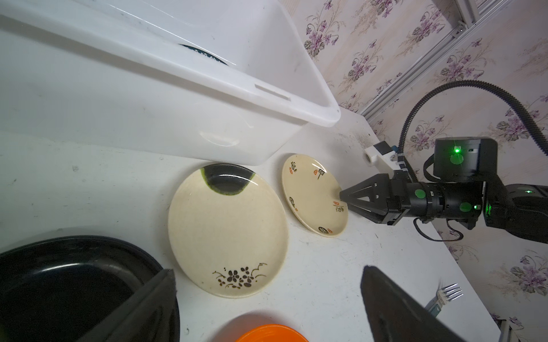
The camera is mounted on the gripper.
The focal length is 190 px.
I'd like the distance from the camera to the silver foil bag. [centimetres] This photo doesn't show any silver foil bag.
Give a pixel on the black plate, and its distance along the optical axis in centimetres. <59, 275>, 14.0 cm
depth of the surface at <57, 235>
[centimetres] 15.7 cm
